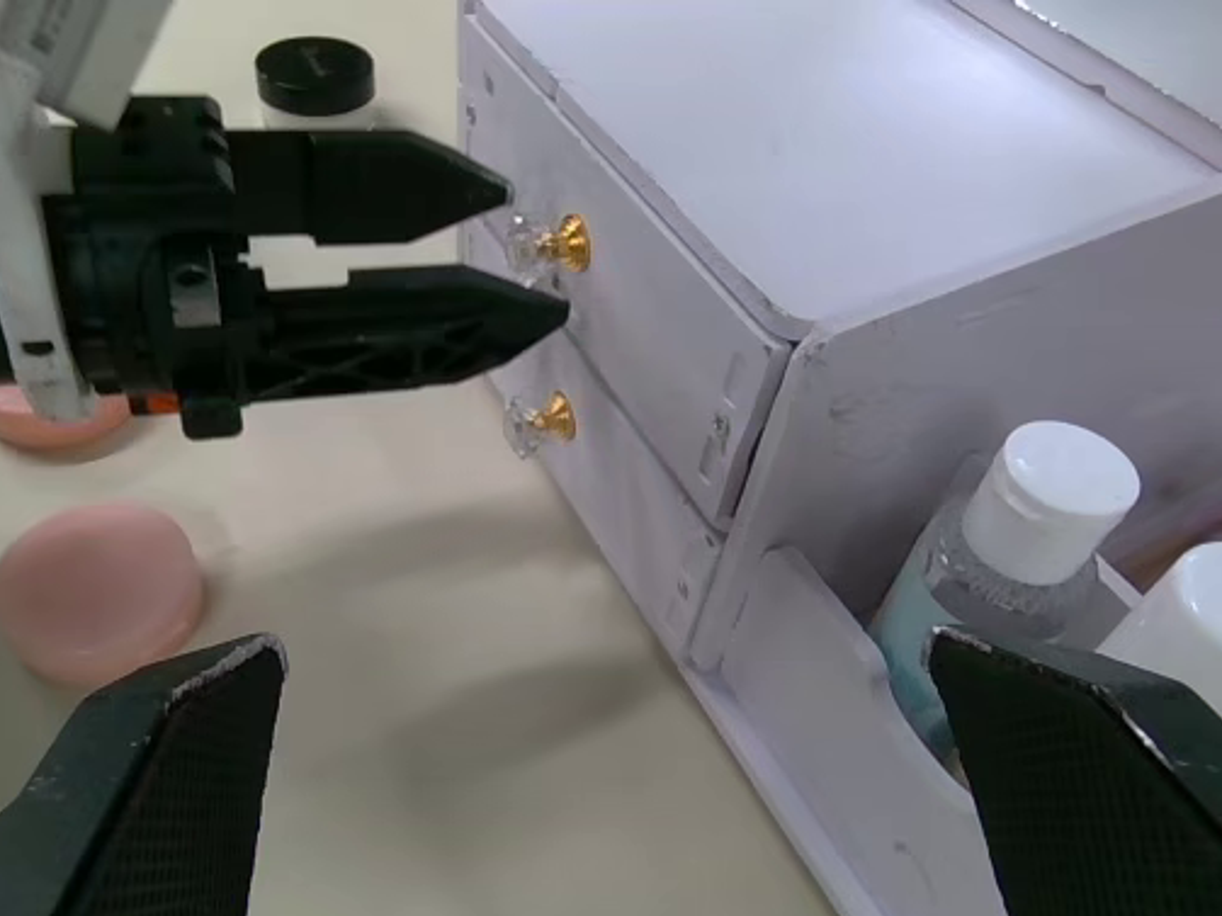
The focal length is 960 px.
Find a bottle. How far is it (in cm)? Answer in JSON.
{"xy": [999, 564], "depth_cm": 16.7}
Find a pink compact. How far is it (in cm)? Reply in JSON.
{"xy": [98, 589], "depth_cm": 25.4}
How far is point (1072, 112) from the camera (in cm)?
22.1
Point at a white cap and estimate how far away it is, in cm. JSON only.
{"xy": [1060, 487], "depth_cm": 15.6}
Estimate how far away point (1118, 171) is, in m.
0.203
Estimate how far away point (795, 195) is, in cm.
19.1
